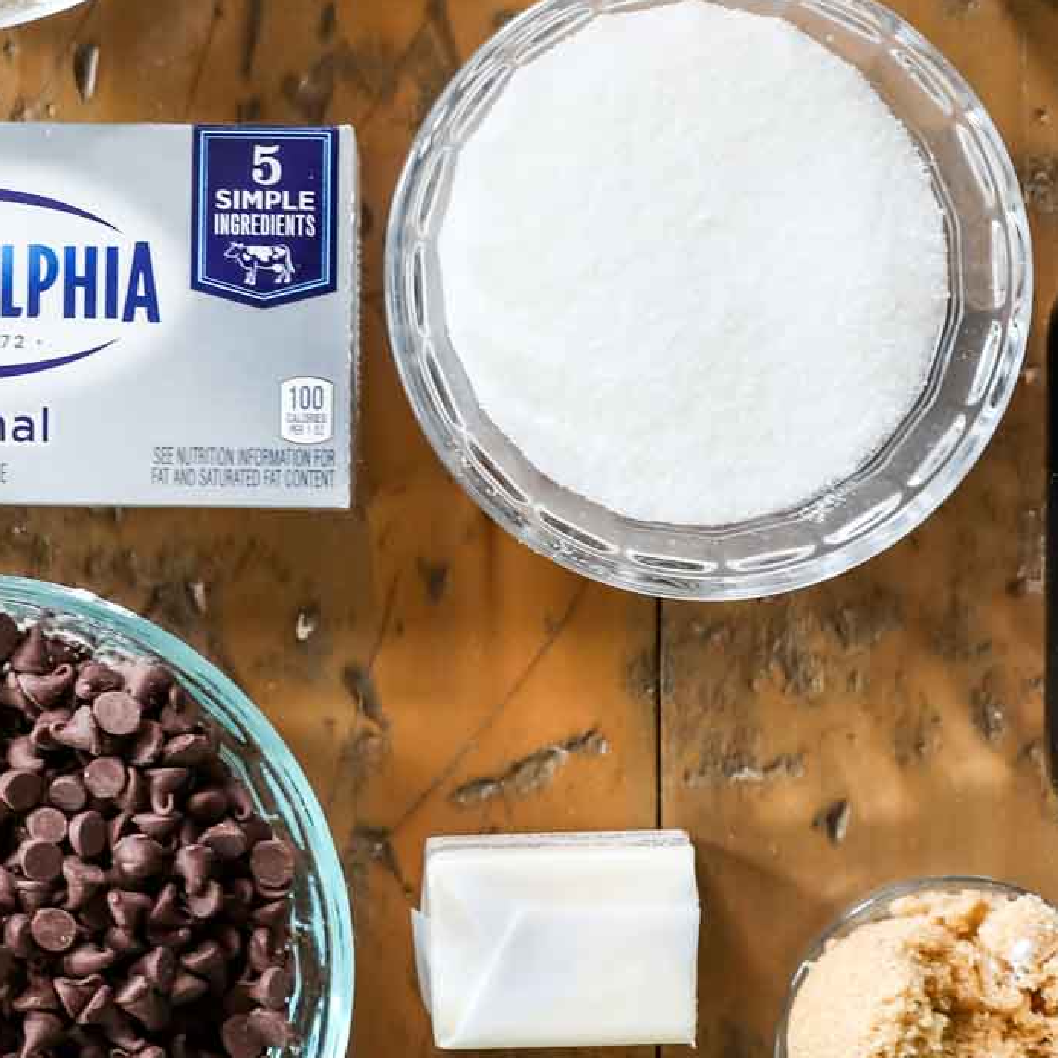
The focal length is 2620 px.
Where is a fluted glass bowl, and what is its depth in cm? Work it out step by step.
Location: (950, 373)
Endpoints: (434, 445), (1011, 165)
Span in the image = √((1011 - 434)² + (445 - 165)²) = 641 px
Actual span ≈ 11.2 cm
Depth = focal length · actual span / span in the image = 2620 · 11.2 / 641 = 45.8 cm
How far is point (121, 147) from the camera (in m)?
0.456
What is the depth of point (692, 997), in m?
0.458
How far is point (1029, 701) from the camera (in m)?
0.478
